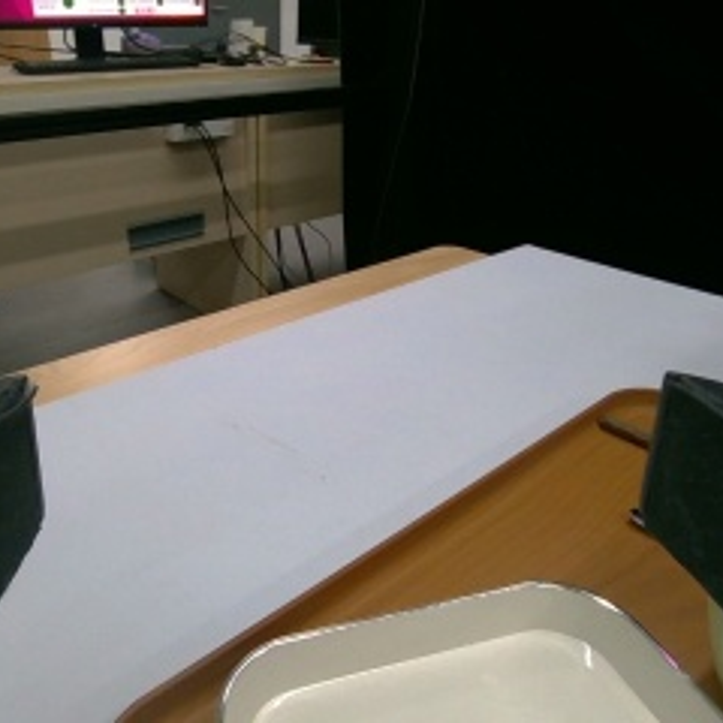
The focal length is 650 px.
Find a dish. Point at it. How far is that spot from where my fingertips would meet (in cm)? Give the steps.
Where the fingertips would meet: at (329, 398), depth ≈ 11.2 cm
Dish: at (522, 652), depth ≈ 23.9 cm
Ahead = object depth − fingertip depth = 23.9 − 11.2 = 12.7 cm
Right of the fingertips ≈ 8.3 cm
Down from the fingertips ≈ 10.1 cm
Straight-line distance = √(ahead² + right² + down²) = √(12.7² + 8.3² + 10.1²) = 18.2 cm
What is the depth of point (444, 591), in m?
0.267
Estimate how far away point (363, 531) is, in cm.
30.4
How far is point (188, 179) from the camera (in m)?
1.532
